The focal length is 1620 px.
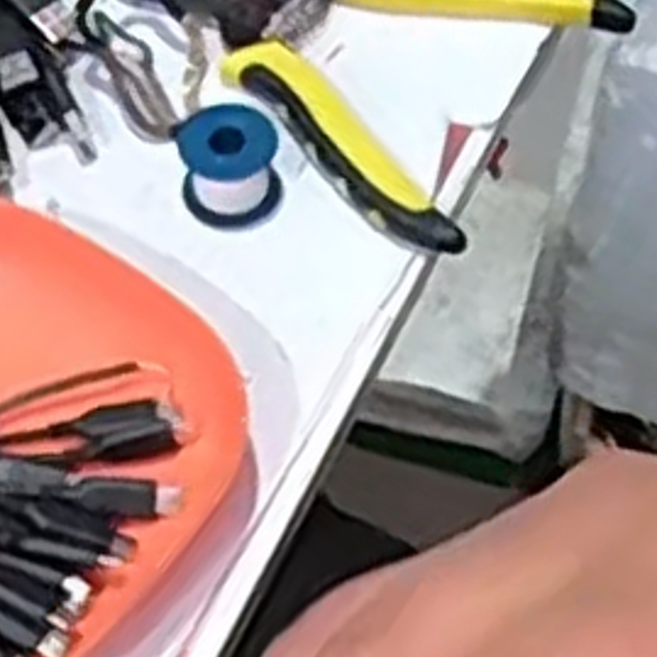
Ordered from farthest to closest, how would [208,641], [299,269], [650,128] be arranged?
[650,128]
[299,269]
[208,641]

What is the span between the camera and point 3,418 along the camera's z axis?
1.486 feet

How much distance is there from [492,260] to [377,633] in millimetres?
868

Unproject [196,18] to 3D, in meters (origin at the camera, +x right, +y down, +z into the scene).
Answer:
(-0.044, -0.104, 0.537)

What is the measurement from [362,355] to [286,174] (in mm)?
70

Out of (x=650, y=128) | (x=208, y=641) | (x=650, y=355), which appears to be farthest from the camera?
(x=650, y=355)

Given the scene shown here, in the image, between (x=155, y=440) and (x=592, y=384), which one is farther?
(x=592, y=384)

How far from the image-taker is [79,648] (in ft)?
1.364

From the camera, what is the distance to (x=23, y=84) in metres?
0.506

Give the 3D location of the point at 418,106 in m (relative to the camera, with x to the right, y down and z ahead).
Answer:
(0.029, -0.072, 0.525)

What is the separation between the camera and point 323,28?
54.2 cm

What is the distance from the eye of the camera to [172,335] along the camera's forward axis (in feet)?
1.469

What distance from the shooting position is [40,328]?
45.7cm

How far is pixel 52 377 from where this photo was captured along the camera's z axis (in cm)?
45.6

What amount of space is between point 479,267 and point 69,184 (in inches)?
23.47

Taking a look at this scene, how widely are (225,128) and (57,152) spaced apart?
60 millimetres

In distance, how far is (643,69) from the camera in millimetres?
571

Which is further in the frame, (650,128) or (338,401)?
(650,128)

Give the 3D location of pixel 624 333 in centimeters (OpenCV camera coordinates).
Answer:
(12.3, 0.1, 68.8)

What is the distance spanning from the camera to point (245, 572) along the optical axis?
0.429 m

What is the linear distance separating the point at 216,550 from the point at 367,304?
9.0 centimetres

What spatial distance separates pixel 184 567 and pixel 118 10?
8.27 inches
